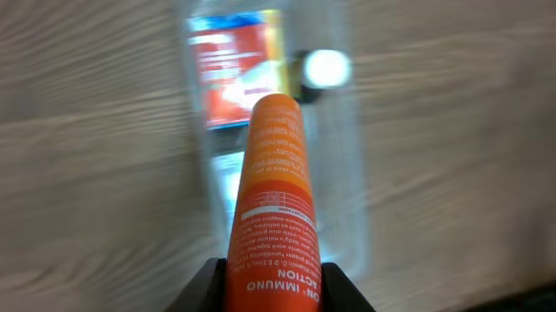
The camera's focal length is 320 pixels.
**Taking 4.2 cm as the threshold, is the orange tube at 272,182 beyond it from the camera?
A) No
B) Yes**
B) Yes

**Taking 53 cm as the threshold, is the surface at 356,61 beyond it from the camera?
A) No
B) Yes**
A) No

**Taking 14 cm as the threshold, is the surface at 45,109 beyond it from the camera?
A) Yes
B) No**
A) Yes

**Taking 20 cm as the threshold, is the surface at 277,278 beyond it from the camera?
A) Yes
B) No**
B) No

